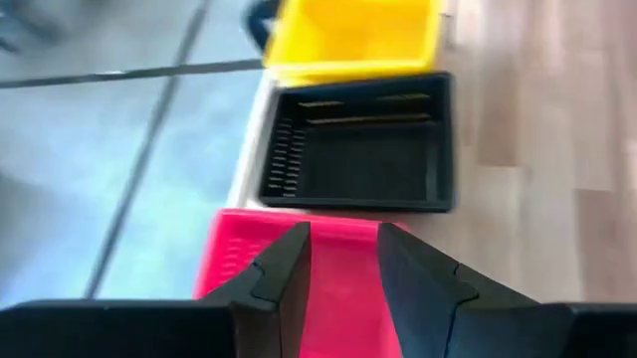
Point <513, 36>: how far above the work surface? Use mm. Its height is 0 millimeters.
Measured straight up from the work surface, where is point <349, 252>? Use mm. Its height is 32 millimeters.
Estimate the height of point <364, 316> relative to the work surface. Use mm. It's 29 millimeters up.
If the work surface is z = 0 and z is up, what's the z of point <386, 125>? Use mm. Its height is 17 millimeters.
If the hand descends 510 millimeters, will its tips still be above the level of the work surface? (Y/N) N
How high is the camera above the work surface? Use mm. It's 334 millimeters up.
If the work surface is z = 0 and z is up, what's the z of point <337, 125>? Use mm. Its height is 19 millimeters.
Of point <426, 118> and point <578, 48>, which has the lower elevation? It's point <578, 48>.
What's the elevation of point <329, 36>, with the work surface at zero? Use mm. Its height is 52 millimeters.
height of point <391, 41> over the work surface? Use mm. It's 48 millimeters up.
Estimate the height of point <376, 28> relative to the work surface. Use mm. It's 50 millimeters up.
